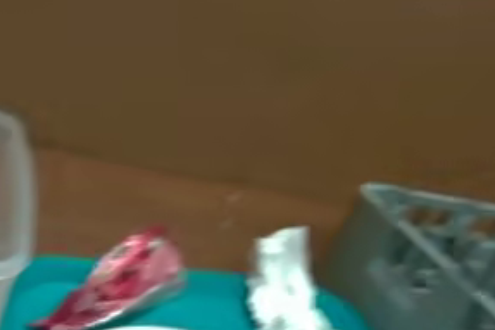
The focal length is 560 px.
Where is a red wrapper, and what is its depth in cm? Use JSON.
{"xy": [137, 275], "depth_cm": 41.6}
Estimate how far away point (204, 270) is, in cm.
50.7
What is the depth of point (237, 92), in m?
0.63
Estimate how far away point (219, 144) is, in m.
0.66
